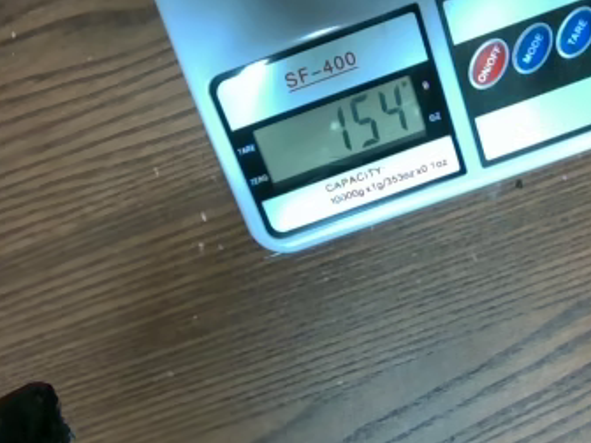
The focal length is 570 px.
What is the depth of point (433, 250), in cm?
20.8
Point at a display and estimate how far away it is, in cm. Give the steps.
Location: (372, 118)
Endpoints: (263, 157), (418, 104)
Apparent size = sqrt((418 - 263)^2 + (157 - 104)^2) = 164 px
Real size ≈ 5.2 cm
Depth = focal length * real size / apparent size = 570 * 5.2 / 164 = 18.1 cm
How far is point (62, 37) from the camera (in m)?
0.192
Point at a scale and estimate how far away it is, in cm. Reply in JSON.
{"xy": [410, 65], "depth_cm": 17.7}
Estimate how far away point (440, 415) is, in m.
0.221
